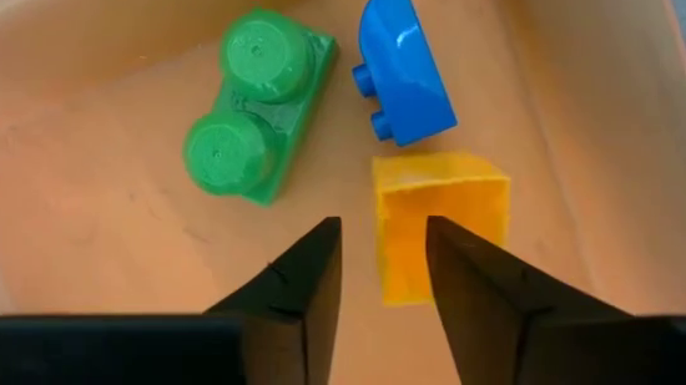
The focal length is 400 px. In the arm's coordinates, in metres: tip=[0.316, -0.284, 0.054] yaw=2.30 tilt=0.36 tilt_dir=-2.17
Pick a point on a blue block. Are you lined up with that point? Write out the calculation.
Blue block: pixel (403, 61)
Going straight down, the gripper lands at: (382, 228)
Gap right in the image ≈ 0.006 m
Gap up in the image ≈ 0.048 m
Image right, in the arm's axes = (cos(yaw), sin(yaw)) = (cos(2.30), sin(2.30)) = (-0.666, 0.746)
Image up, in the arm's axes = (-sin(yaw), cos(yaw)) = (-0.746, -0.666)
Move = gap right * image right + gap up * image up = 0.006 * (-0.666, 0.746) + 0.048 * (-0.746, -0.666) = (-0.040, -0.027) m
New position = tip + move = (0.316, -0.284) + (-0.040, -0.027) = (0.276, -0.311) m
Length of the move = sqrt((-0.040)^2 + (-0.027)^2) = 0.048 m
Lined up (within 0.02 m)? 0.048 >= 0.02, so no
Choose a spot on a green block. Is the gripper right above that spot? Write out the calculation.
Green block: pixel (258, 105)
Going straight down, the gripper lands at: (382, 228)
Gap right in the image ≈ -0.042 m
Gap up in the image ≈ 0.037 m
Image right, in the arm's axes = (cos(yaw), sin(yaw)) = (cos(2.30), sin(2.30)) = (-0.666, 0.746)
Image up, in the arm's axes = (-sin(yaw), cos(yaw)) = (-0.746, -0.666)
Move = gap right * image right + gap up * image up = -0.042 * (-0.666, 0.746) + 0.037 * (-0.746, -0.666) = (0.000, -0.056) m
New position = tip + move = (0.316, -0.284) + (0.000, -0.056) = (0.316, -0.340) m
Length of the move = sqrt(0.000^2 + (-0.056)^2) = 0.056 m
Lined up (within 0.02 m)? 0.056 >= 0.02, so no
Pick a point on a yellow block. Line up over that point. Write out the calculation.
Yellow block: pixel (443, 206)
Going straight down, the gripper lands at: (382, 228)
Gap right in the image ≈ 0.017 m
Gap up in the image ≈ 0.007 m
Image right, in the arm's axes = (cos(yaw), sin(yaw)) = (cos(2.30), sin(2.30)) = (-0.666, 0.746)
Image up, in the arm's axes = (-sin(yaw), cos(yaw)) = (-0.746, -0.666)
Move = gap right * image right + gap up * image up = 0.017 * (-0.666, 0.746) + 0.007 * (-0.746, -0.666) = (-0.017, 0.008) m
New position = tip + move = (0.316, -0.284) + (-0.017, 0.008) = (0.299, -0.276) m
Length of the move = sqrt((-0.017)^2 + 0.008^2) = 0.019 m
Already lined up (within 0.02 m)? 0.019 < 0.02, so yes
